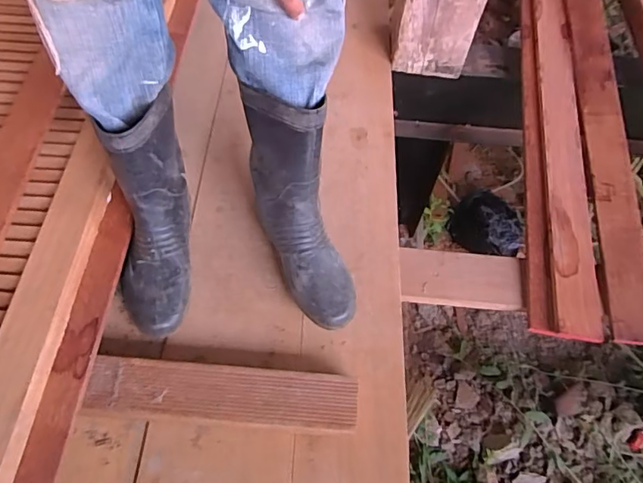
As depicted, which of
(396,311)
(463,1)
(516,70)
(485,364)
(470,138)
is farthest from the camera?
(485,364)

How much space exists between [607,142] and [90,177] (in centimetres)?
87.9

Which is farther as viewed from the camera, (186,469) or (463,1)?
(463,1)

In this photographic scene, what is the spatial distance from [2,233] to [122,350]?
225 mm

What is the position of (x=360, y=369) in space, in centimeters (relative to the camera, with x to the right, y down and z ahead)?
(5.3, 17.9, 67.2)

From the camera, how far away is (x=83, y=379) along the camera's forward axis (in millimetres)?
593

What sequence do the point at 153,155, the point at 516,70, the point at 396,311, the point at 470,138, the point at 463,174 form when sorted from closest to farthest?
1. the point at 153,155
2. the point at 396,311
3. the point at 516,70
4. the point at 470,138
5. the point at 463,174

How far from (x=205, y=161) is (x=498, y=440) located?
126.4 cm

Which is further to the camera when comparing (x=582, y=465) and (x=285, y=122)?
(x=582, y=465)

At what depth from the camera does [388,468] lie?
0.615m

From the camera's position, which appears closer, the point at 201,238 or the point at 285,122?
the point at 285,122

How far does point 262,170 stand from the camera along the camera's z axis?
2.193 ft

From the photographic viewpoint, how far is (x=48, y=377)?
587 mm

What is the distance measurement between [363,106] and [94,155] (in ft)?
1.614

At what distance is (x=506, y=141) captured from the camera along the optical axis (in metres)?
1.206

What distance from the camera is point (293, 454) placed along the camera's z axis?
612 millimetres

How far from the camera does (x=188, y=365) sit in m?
0.617

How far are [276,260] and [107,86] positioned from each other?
1.127 ft

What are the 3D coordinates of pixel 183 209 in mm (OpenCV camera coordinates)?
(-205, -47, 712)

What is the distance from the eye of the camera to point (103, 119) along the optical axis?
0.545 metres

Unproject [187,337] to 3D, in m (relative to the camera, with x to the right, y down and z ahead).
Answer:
(-0.193, 0.137, 0.684)

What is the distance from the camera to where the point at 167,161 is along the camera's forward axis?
2.095 feet

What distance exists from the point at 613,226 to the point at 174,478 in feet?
2.525
